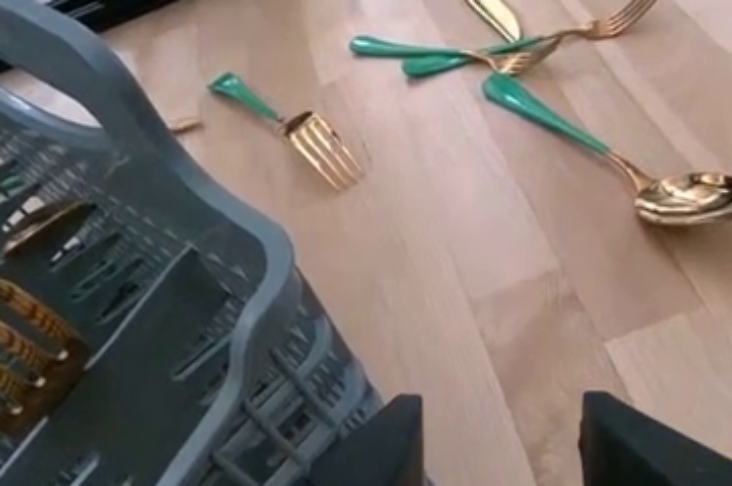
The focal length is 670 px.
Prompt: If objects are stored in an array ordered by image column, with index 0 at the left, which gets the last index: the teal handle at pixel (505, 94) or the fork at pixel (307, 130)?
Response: the teal handle

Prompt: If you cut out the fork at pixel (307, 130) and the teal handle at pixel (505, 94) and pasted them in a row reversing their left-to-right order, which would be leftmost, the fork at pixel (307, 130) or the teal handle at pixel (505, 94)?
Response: the teal handle

